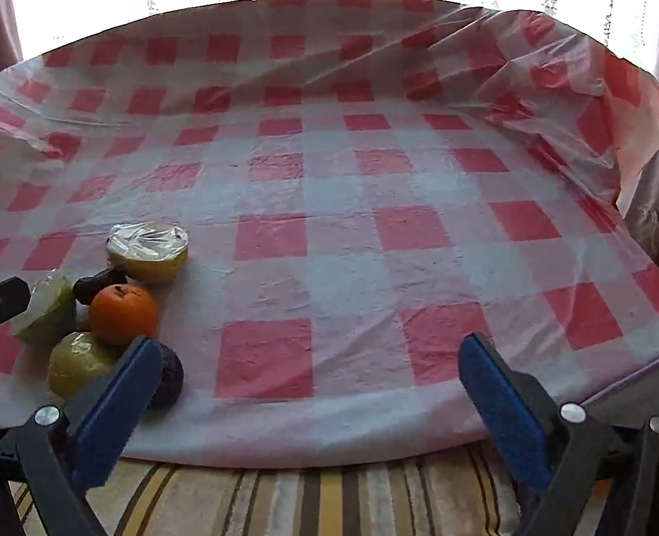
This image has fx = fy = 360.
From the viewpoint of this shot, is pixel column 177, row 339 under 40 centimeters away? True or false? True
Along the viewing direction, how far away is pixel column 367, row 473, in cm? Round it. About 17 centimeters
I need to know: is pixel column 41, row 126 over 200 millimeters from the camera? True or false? True
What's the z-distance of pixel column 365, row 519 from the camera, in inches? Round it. About 6 inches
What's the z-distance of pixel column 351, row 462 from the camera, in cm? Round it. About 17 centimeters
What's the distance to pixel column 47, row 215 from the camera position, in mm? About 325 millimeters
